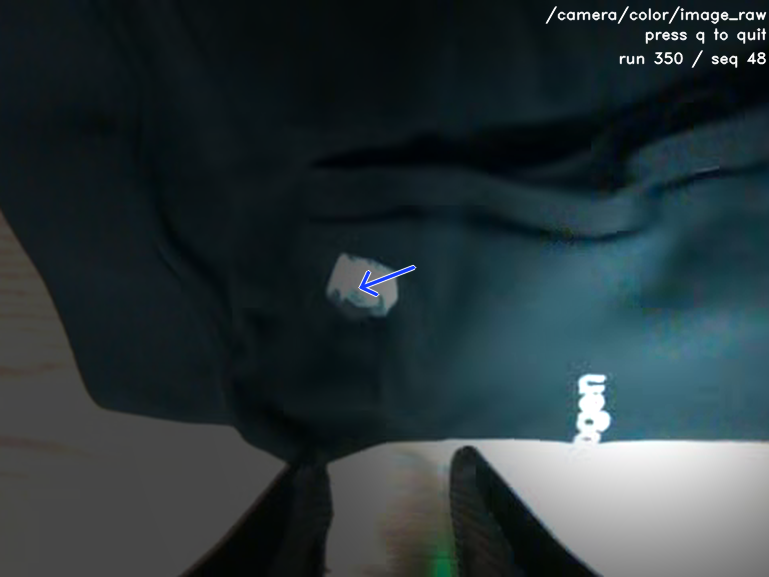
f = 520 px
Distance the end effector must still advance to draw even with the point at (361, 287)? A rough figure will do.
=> 4 in
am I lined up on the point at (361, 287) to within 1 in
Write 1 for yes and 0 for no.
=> 1
